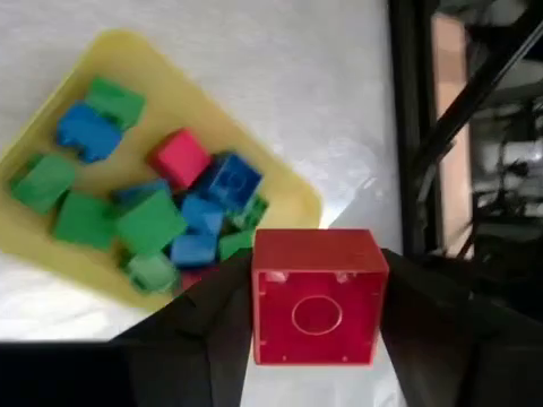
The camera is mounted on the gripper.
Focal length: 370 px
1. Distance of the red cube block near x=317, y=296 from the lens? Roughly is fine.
0.09 m
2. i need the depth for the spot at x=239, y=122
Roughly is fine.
0.31 m
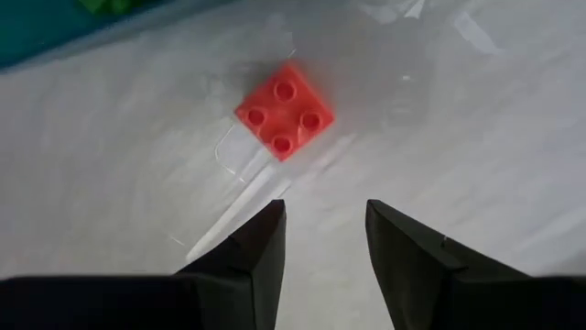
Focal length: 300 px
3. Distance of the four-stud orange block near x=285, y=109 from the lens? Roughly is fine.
0.13 m
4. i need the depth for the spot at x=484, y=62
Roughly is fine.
0.14 m
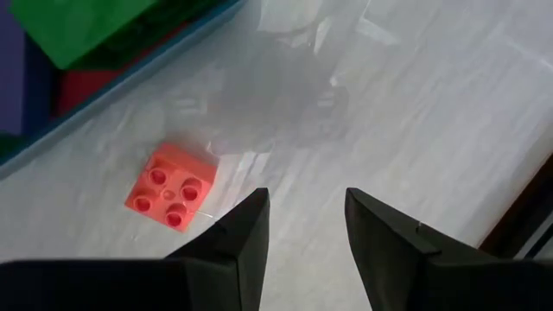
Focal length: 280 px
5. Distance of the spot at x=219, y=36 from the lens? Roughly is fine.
0.14 m
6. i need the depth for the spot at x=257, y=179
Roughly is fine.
0.17 m
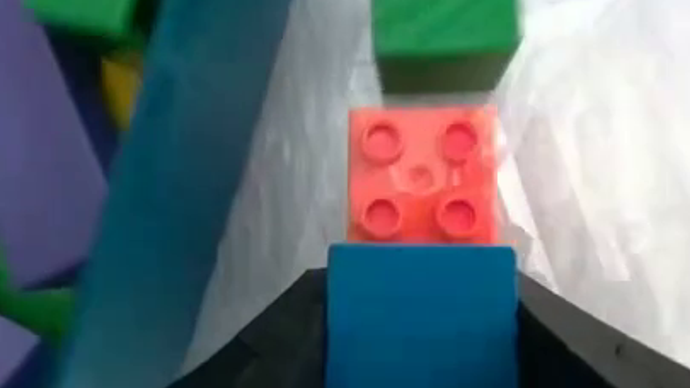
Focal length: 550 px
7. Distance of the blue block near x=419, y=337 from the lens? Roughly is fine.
0.08 m
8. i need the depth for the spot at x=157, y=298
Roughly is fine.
0.11 m
